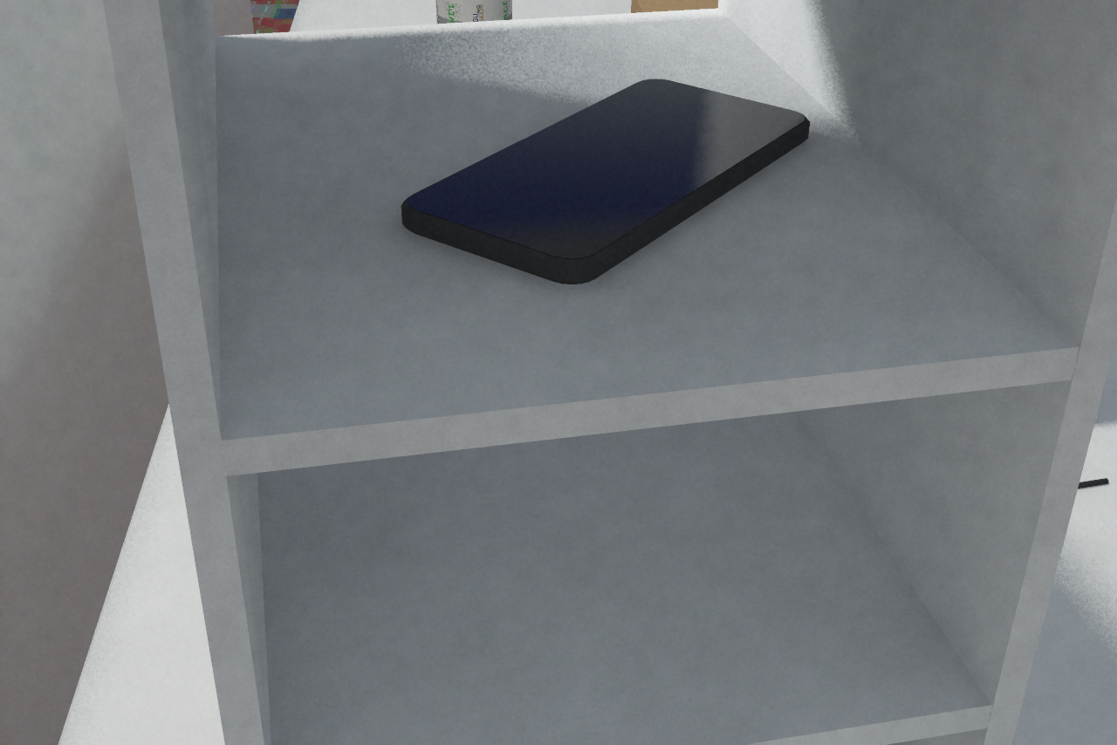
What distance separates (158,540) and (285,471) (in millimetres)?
225

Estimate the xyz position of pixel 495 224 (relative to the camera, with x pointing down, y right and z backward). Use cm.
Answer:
(-4.5, -1.9, -41.5)

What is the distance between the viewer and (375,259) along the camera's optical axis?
413 millimetres

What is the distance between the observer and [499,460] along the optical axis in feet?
1.826

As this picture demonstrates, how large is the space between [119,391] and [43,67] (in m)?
0.294

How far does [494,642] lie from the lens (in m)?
0.465

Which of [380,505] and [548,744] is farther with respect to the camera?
[380,505]

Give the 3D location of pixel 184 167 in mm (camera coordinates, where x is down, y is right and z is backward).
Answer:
(-45, -82, -300)

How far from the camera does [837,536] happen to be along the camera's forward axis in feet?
1.694

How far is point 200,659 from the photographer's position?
66.2 centimetres

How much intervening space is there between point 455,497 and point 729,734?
154 millimetres

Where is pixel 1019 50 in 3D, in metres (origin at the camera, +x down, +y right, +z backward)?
(-0.091, 0.130, -0.387)

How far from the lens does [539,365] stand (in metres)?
0.362

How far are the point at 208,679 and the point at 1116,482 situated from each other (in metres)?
0.517

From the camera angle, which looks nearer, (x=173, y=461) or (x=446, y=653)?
(x=446, y=653)

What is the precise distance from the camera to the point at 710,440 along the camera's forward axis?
570 mm

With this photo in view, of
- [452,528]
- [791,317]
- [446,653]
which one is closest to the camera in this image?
[791,317]

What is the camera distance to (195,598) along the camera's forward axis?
700mm

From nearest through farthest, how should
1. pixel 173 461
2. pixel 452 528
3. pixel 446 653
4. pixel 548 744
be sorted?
pixel 548 744
pixel 446 653
pixel 452 528
pixel 173 461

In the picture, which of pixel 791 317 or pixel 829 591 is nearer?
pixel 791 317

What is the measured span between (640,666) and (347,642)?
3.90 inches

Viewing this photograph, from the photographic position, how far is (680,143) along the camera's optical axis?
1.550 feet

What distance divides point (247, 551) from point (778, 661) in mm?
180
